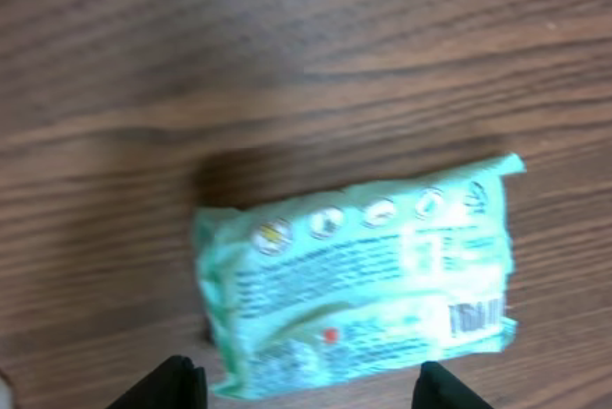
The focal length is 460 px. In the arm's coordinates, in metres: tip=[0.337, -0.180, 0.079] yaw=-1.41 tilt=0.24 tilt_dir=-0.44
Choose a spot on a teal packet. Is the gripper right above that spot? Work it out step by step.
Teal packet: at (354, 274)
Where the gripper would land: (278, 278)
Offset right in the picture ≈ 0.027 m
Offset up in the picture ≈ -0.001 m
Picture right, in the arm's axes = (cos(yaw), sin(yaw)) = (cos(-1.41), sin(-1.41)) = (0.160, -0.987)
Picture up, in the arm's axes = (-sin(yaw), cos(yaw)) = (0.987, 0.160)
Move = offset right × picture right + offset up × picture up = 0.027 × (0.160, -0.987) + (-0.001) × (0.987, 0.160) = (0.003, -0.027) m
Goal = tip + move = (0.337, -0.180) + (0.003, -0.027) = (0.340, -0.207) m
Distance to move = √(0.003² + (-0.027)²) = 0.027 m
Lined up (within 0.02 m)? 0.027 ≥ 0.02, so no
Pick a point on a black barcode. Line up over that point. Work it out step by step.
Black barcode: at (476, 317)
Where the gripper would land: (278, 278)
Offset right in the picture ≈ 0.076 m
Offset up in the picture ≈ -0.021 m
Picture right, in the arm's axes = (cos(yaw), sin(yaw)) = (cos(-1.41), sin(-1.41)) = (0.160, -0.987)
Picture up, in the arm's axes = (-sin(yaw), cos(yaw)) = (0.987, 0.160)
Move = offset right × picture right + offset up × picture up = 0.076 × (0.160, -0.987) + (-0.021) × (0.987, 0.160) = (-0.009, -0.078) m
Goal = tip + move = (0.337, -0.180) + (-0.009, -0.078) = (0.328, -0.258) m
Distance to move = √((-0.009)² + (-0.078)²) = 0.079 m
Lined up to begin with (within 0.02 m)? 0.079 ≥ 0.02, so no
